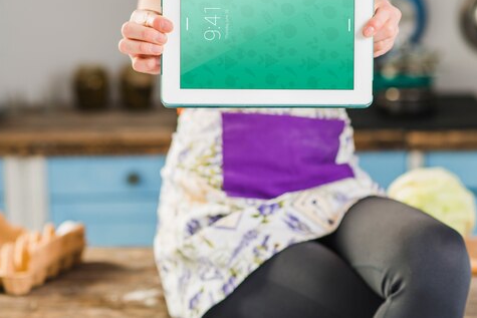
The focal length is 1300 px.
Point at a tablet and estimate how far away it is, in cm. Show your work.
Position in the image: (267, 23)
Opposite edges: (167, 17), (370, 17)
Size in the image = 370 - 167 = 203 px
Real size ≈ 26.8 cm
Distance from the camera = focal length × real size / size in the image = 1300 × 26.8 / 203 = 171.6 cm
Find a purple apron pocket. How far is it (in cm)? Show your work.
Position in the image: (279, 153)
Opposite edges: (223, 155), (337, 151)
Size in the image = √((337 - 223)² + (155 - 151)²) = 114 px
Real size ≈ 17.7 cm
Distance from the camera = focal length × real size / size in the image = 1300 × 17.7 / 114 = 201.8 cm
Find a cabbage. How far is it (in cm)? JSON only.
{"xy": [438, 197], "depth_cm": 214.4}
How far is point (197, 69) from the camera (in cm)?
171.3
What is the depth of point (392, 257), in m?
1.76
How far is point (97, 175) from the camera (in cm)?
313.1
